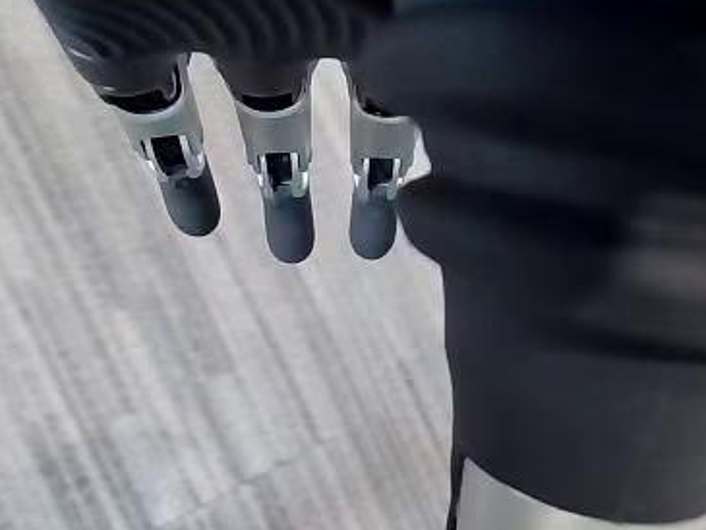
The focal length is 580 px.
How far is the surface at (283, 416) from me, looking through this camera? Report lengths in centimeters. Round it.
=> Roughly 57cm.
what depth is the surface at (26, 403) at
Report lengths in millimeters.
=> Roughly 491mm.
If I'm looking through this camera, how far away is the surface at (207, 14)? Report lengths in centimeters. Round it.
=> Roughly 8cm.
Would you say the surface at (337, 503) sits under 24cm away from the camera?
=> No.
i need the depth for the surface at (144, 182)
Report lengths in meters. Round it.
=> Roughly 0.58m.
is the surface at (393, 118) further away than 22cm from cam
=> No.
